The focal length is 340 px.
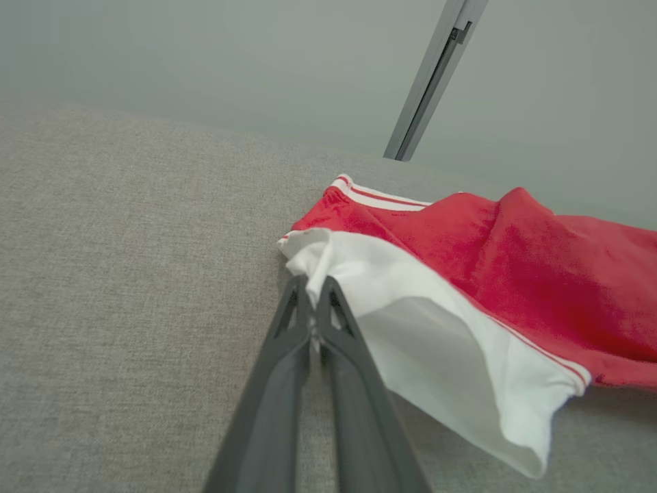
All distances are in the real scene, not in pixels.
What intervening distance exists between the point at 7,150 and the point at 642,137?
1.078 m

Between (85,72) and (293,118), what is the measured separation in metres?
0.352

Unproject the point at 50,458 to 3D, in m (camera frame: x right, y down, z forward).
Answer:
(-0.097, 0.074, 0.113)

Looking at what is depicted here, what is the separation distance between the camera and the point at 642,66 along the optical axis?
2.075ft

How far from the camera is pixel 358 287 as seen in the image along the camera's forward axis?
0.110m

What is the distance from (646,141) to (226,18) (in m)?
0.918

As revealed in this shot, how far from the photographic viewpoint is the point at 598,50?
60.8 cm

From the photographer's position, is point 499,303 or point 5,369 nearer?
point 5,369

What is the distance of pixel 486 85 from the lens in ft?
2.093

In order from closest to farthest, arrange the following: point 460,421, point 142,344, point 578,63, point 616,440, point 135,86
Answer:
point 460,421, point 142,344, point 616,440, point 135,86, point 578,63

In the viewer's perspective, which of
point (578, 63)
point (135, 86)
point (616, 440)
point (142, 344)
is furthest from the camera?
point (578, 63)

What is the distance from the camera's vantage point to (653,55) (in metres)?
0.619

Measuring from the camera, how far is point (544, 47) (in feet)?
1.964

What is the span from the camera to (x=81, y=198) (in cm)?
20.5

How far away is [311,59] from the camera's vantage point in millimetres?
563

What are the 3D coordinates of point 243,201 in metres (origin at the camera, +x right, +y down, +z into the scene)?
(-0.061, -0.032, 0.244)

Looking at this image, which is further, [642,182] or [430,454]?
[642,182]

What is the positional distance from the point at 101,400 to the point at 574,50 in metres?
0.834

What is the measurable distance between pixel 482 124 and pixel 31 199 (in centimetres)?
73.4

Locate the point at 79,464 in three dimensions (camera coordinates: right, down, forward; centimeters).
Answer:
(-8.7, 7.7, 11.4)

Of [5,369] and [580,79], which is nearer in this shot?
[5,369]

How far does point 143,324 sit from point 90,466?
58 millimetres

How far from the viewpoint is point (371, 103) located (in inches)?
24.76
